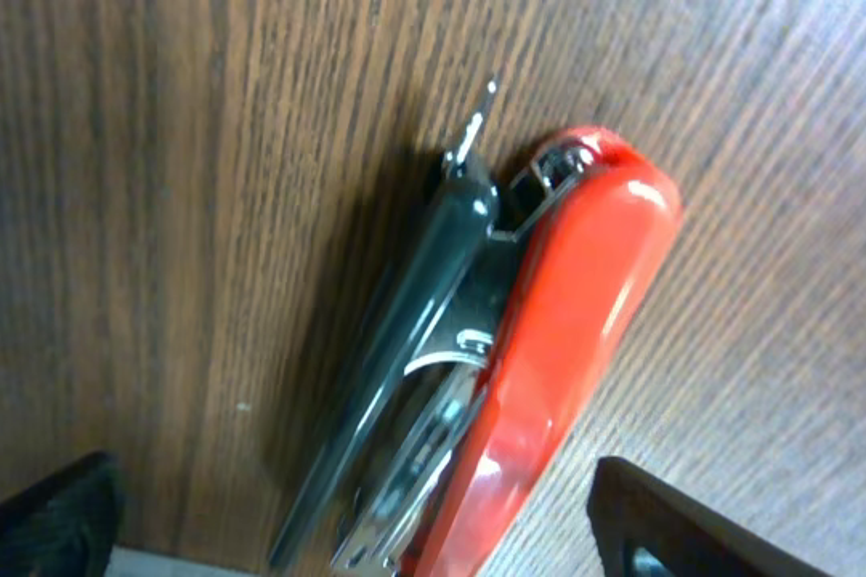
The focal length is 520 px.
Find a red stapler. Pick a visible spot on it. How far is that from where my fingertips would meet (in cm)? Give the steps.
Where the fingertips would meet: at (356, 477), depth ≈ 9.5 cm
Red stapler: at (507, 306), depth ≈ 7.4 cm
Ahead = object depth - fingertip depth = 7.4 - 9.5 = -2.1 cm
Right of the fingertips ≈ 2.1 cm
Down from the fingertips ≈ -3.2 cm
Straight-line distance = √(ahead² + right² + down²) = √((-2.1)² + 2.1² + (-3.2)²) = 4.4 cm
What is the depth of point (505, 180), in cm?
8.3
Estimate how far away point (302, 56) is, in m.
0.08
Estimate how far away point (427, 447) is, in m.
0.09
